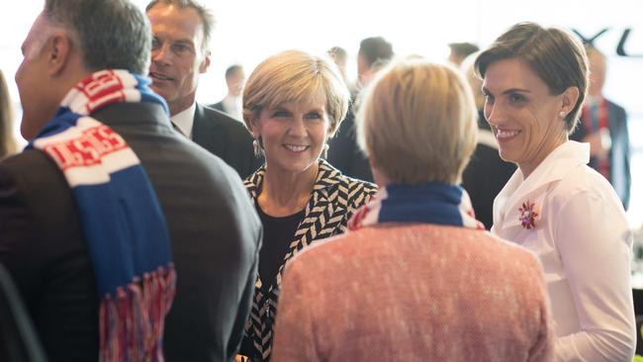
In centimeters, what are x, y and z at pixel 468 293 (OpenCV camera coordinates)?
(25, 19, 152)

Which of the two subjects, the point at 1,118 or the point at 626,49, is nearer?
the point at 1,118

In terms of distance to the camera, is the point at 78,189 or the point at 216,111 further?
the point at 216,111

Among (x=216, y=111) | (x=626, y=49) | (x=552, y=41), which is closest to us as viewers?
(x=552, y=41)

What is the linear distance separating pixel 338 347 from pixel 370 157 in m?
0.34

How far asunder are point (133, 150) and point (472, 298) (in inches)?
26.2

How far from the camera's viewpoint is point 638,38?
922 centimetres

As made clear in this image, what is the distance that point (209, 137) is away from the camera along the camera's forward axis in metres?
3.23

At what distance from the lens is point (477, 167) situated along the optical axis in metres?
3.95

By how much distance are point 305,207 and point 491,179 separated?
1541 mm

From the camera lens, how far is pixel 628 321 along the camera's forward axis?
1.99m

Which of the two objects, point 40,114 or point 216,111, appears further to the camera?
point 216,111

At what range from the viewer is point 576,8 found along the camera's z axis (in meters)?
9.17

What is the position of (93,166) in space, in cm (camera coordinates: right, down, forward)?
(-40, -2, 155)

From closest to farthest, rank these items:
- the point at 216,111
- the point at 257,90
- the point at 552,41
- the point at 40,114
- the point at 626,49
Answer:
the point at 40,114
the point at 552,41
the point at 257,90
the point at 216,111
the point at 626,49

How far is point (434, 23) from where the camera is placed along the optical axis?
30.2 feet

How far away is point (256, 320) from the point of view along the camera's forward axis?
2445 millimetres

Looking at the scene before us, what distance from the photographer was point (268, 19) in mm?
9062

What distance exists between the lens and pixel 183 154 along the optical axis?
5.61 feet

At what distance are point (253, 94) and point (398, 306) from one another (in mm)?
1300

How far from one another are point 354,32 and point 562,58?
6.86 meters

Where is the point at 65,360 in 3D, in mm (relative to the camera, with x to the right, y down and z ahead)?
(-434, 305, 1516)

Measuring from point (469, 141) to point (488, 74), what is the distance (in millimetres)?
840
